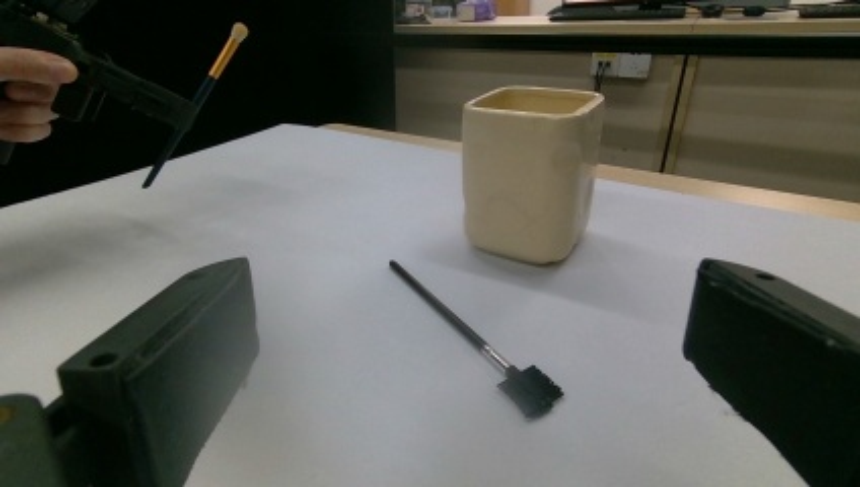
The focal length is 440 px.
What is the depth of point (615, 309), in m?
0.276
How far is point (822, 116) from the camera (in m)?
1.159
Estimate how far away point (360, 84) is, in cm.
146.1
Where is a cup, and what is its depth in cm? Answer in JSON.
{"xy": [532, 126], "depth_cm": 26.9}
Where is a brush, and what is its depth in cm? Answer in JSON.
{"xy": [530, 388], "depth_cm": 22.0}
